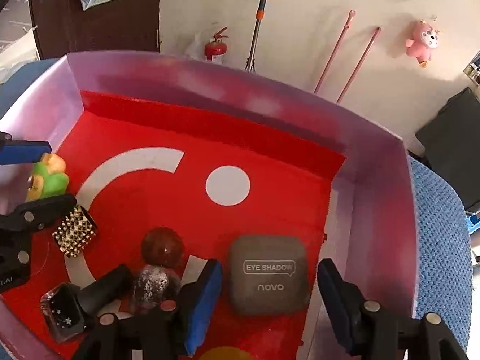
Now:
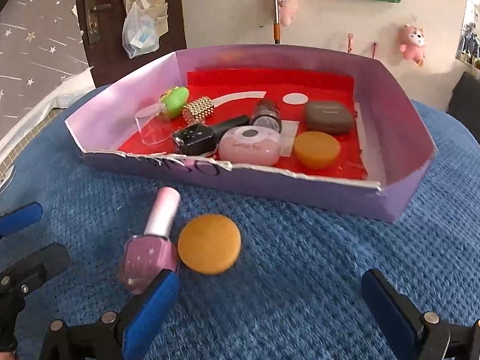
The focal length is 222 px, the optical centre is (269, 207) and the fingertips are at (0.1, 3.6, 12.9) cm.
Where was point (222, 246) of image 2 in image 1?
out of view
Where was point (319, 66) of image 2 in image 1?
[288, 117]
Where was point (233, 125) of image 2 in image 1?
[111, 291]
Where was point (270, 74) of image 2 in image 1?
[202, 118]
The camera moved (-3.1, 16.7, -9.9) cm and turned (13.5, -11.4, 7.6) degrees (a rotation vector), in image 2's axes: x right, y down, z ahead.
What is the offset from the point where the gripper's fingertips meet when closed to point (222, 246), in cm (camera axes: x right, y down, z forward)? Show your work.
In image 1: out of view, so can't triangulate
Depth: about 12.0 cm
Right of the camera = (x - centre x) * depth / focal length = (222 - 269) * 12.0 / 222 = -2.5 cm
Down from the camera = (y - centre y) * depth / focal length = (246 - 207) * 12.0 / 222 = 2.1 cm
From the fingertips = (right, down, depth) - fingertips = (-2.5, 2.1, 12.0) - (0.1, 3.6, 12.9) = (-2.6, -1.5, -0.9) cm
Between the fingers? maybe
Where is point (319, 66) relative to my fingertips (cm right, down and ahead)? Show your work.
In image 1: (288, 117)
Lens distortion: too large to triangulate
Depth: about 25.3 cm
Right of the camera: about 6.9 cm
Down from the camera: about -19.3 cm
From the fingertips = (right, down, depth) - fingertips = (6.9, -19.3, 25.3) - (0.1, 3.6, 12.9) = (6.8, -22.9, 12.4) cm
Between the fingers? no
